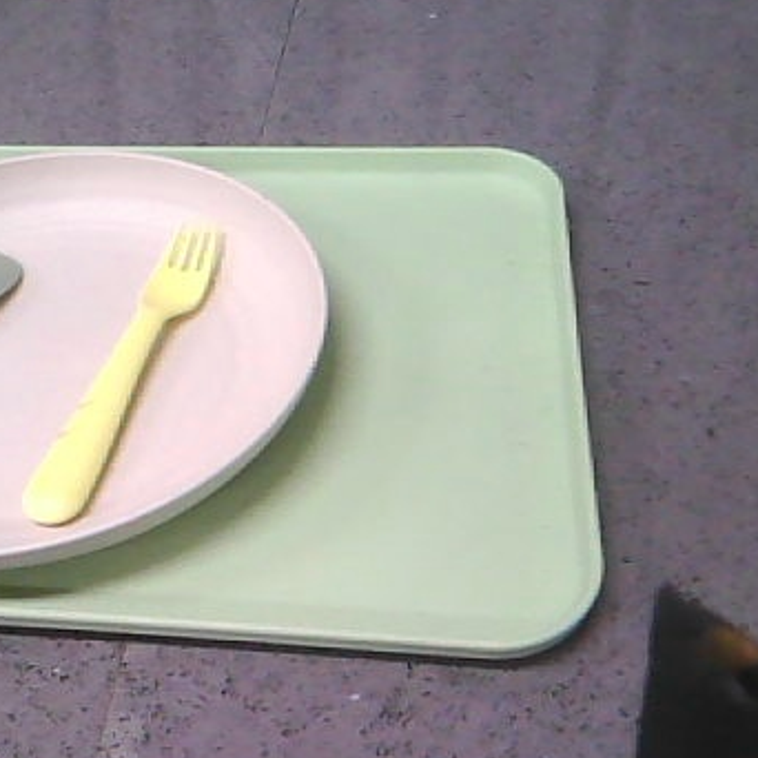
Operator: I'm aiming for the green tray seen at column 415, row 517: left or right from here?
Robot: Right.
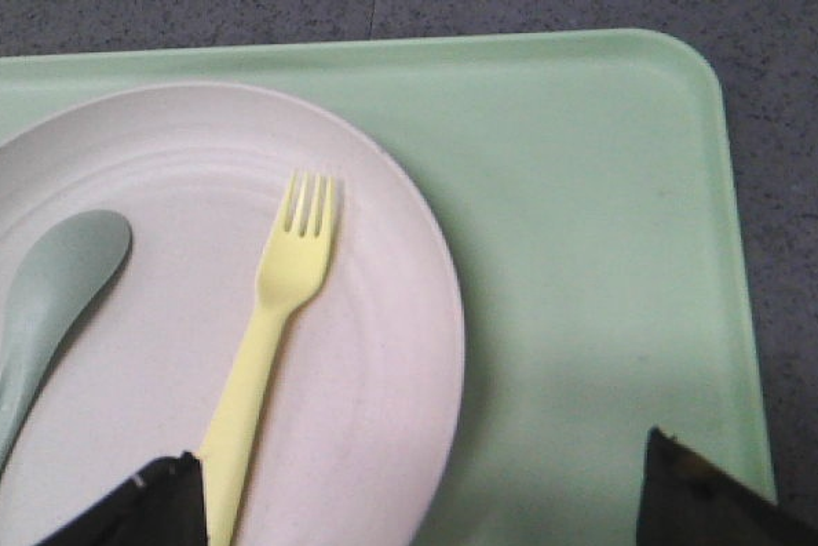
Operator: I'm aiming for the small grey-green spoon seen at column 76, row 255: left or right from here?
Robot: Left.
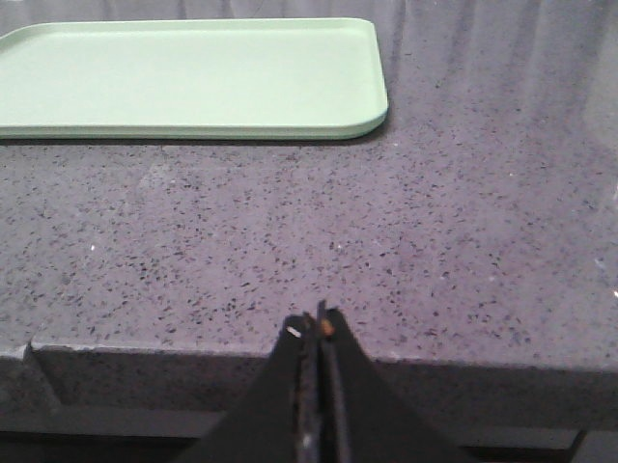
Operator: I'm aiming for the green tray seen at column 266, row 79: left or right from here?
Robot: Left.
